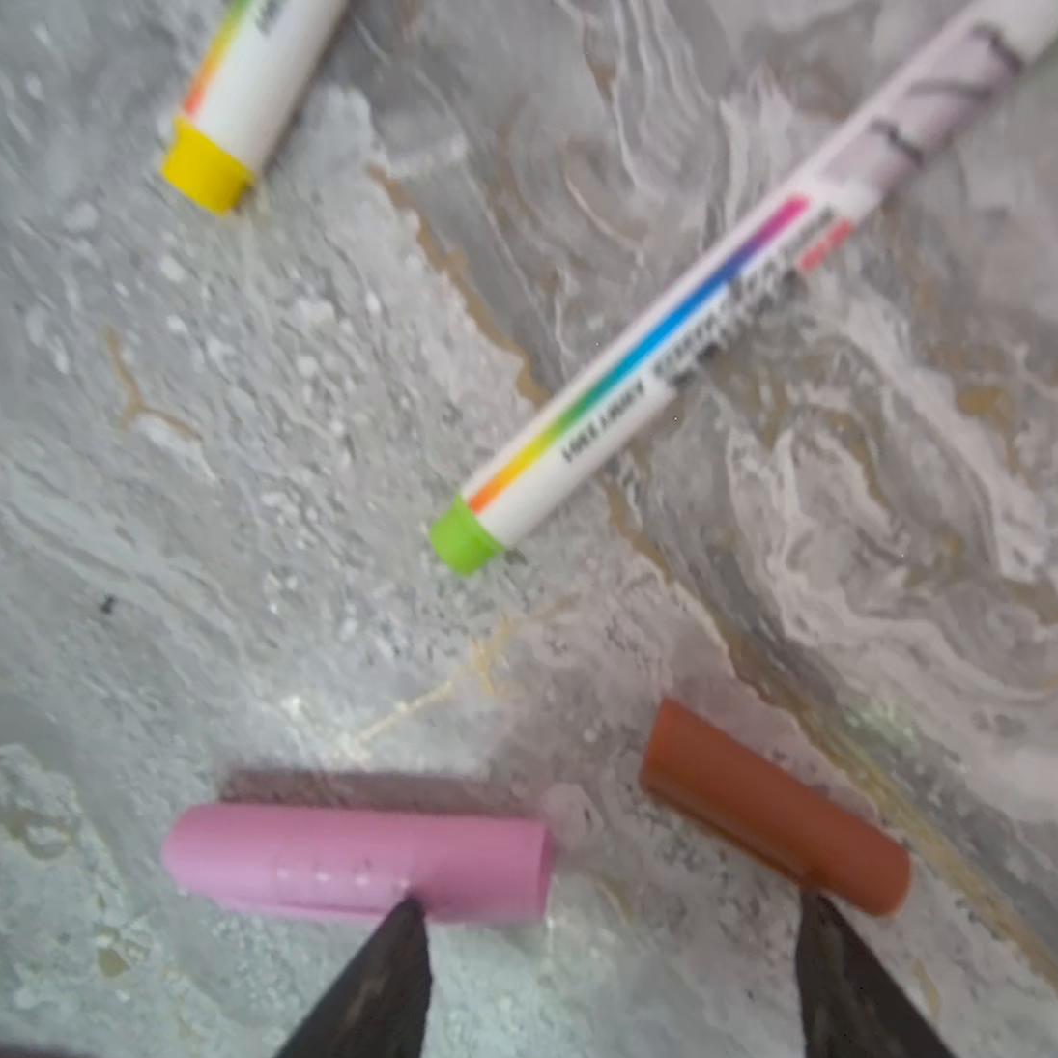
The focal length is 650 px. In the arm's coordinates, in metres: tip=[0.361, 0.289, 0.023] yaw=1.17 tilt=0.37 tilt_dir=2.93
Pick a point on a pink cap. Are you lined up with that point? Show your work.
Pink cap: at (276, 859)
Going straight down, the gripper lands at: (605, 893)
Offset right in the image ≈ -0.048 m
Offset up in the image ≈ 0.009 m
Image right, in the arm's axes = (cos(yaw), sin(yaw)) = (cos(1.17), sin(1.17)) = (0.390, 0.921)
Image up, in the arm's axes = (-sin(yaw), cos(yaw)) = (-0.921, 0.390)
Move = offset right · image right + offset up · image up = -0.048 · (0.390, 0.921) + 0.009 · (-0.921, 0.390) = (-0.027, -0.041) m
Goal = tip + move = (0.361, 0.289) + (-0.027, -0.041) = (0.334, 0.248) m
Distance to move = √((-0.027)² + (-0.041)²) = 0.049 m
Lined up (within 0.02 m)? 0.049 ≥ 0.02, so no
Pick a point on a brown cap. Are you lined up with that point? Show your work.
Brown cap: at (701, 775)
Going straight down, the gripper lands at: (605, 893)
Offset right in the image ≈ 0.014 m
Offset up in the image ≈ 0.022 m
Image right, in the arm's axes = (cos(yaw), sin(yaw)) = (cos(1.17), sin(1.17)) = (0.390, 0.921)
Image up, in the arm's axes = (-sin(yaw), cos(yaw)) = (-0.921, 0.390)
Move = offset right · image right + offset up · image up = 0.014 · (0.390, 0.921) + 0.022 · (-0.921, 0.390) = (-0.015, 0.021) m
Goal = tip + move = (0.361, 0.289) + (-0.015, 0.021) = (0.346, 0.310) m
Distance to move = √((-0.015)² + 0.021²) = 0.026 m
Lined up (within 0.02 m)? 0.026 ≥ 0.02, so no
